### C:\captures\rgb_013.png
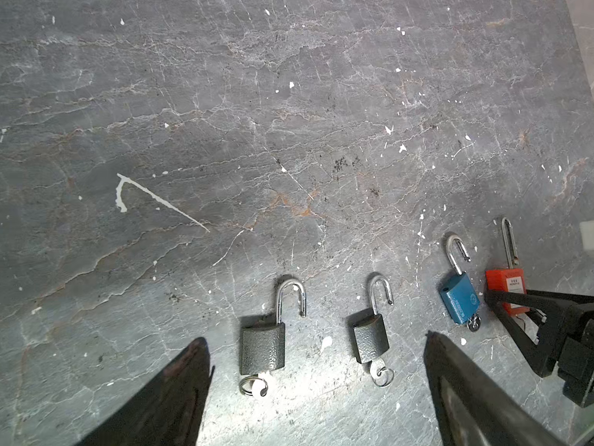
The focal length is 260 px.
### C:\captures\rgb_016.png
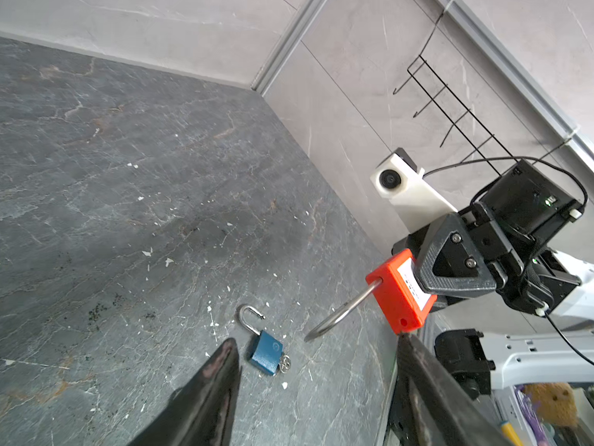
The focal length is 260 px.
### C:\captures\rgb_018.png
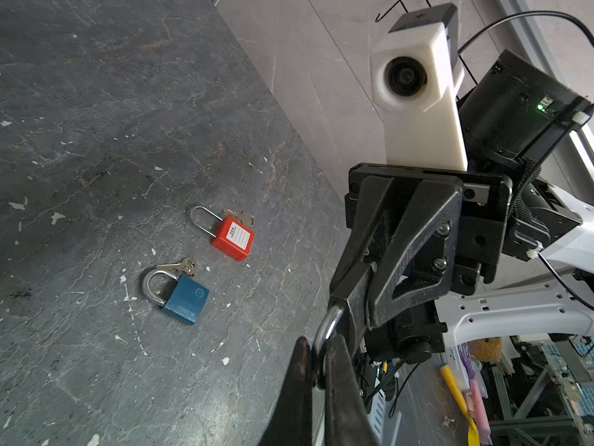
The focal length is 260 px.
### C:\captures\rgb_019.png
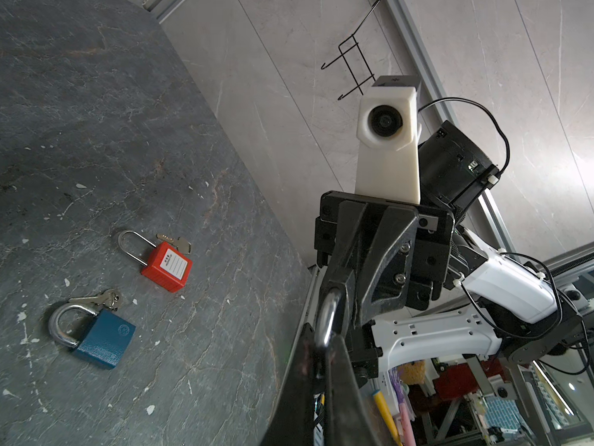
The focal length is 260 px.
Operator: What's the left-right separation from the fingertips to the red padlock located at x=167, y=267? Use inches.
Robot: left: 7
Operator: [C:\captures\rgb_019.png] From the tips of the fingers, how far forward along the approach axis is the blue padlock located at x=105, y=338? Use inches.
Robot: 4
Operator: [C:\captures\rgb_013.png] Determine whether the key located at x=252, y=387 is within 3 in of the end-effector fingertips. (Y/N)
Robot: N
